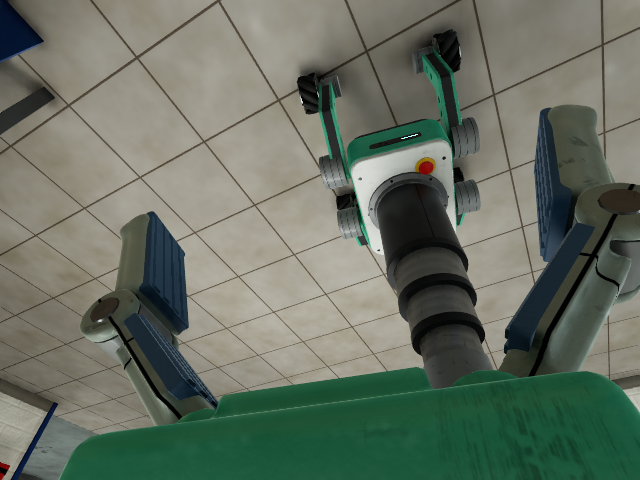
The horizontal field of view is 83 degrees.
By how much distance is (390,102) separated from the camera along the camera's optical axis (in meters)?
1.15

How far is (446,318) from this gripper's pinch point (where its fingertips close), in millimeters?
523

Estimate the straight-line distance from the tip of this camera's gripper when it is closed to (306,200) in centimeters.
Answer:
128.1

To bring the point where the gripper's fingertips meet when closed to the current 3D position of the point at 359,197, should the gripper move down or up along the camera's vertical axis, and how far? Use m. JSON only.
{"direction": "up", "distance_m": 0.089}

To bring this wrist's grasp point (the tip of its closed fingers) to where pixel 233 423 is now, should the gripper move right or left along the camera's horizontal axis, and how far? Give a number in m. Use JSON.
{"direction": "left", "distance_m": 0.017}

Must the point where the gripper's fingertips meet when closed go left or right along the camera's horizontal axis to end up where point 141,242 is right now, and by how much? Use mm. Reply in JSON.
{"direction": "left", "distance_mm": 62}

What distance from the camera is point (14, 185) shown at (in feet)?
4.46

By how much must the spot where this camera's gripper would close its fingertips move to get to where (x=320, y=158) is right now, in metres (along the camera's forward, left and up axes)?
(0.823, 0.004, 0.196)

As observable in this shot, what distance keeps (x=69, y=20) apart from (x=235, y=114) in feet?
1.62

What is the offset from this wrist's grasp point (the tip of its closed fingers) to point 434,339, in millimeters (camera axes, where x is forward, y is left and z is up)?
(462, -179, -177)

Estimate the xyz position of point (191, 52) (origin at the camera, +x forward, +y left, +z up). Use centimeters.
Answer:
(105.5, 37.2, 54.3)

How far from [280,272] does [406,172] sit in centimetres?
94.3

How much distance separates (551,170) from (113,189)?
1538mm

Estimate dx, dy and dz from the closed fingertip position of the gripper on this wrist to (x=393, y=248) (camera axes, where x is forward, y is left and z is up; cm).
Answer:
(62.0, -14.5, -3.4)

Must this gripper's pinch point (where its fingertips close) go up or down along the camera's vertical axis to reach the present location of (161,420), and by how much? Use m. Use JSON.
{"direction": "down", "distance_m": 0.053}

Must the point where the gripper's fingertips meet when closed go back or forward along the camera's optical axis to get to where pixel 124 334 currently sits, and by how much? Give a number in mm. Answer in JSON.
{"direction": "back", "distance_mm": 38}

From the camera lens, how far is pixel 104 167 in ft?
4.29

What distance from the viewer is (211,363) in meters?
2.19

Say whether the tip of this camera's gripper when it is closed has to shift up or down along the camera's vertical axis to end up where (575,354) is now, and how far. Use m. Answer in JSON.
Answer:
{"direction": "down", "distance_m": 0.036}

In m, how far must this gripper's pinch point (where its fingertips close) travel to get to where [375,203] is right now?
0.80
